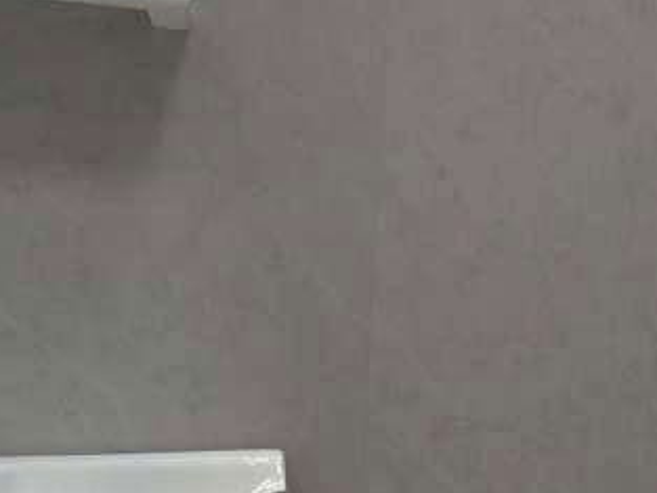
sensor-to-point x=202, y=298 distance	74.0 centimetres
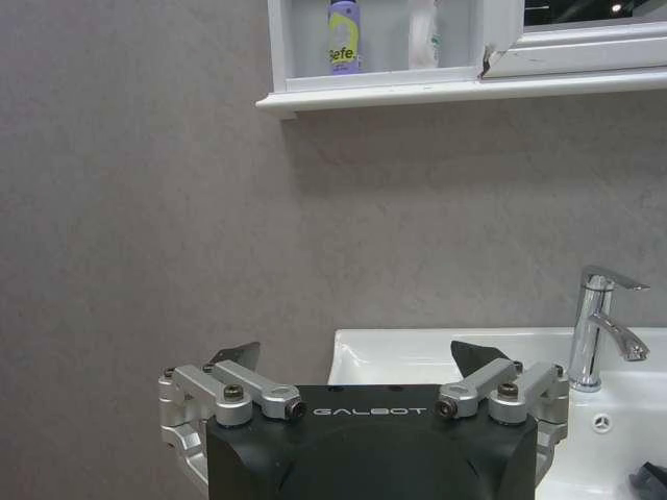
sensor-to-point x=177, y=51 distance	66.2 centimetres
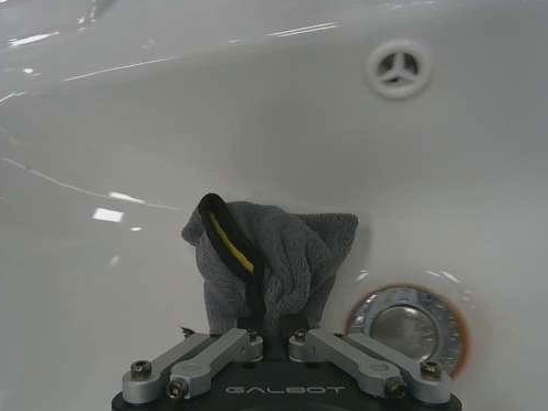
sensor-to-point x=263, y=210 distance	22.8 centimetres
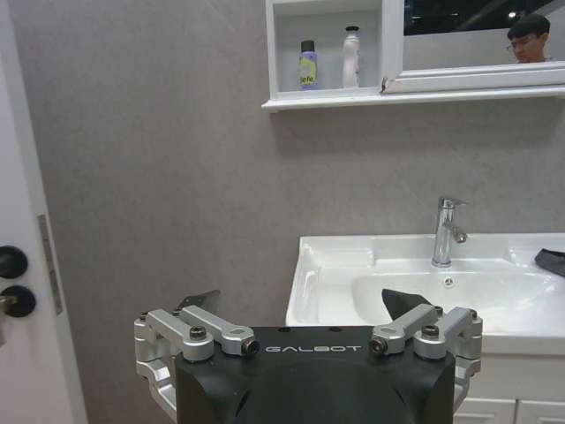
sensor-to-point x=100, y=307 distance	118.6 centimetres
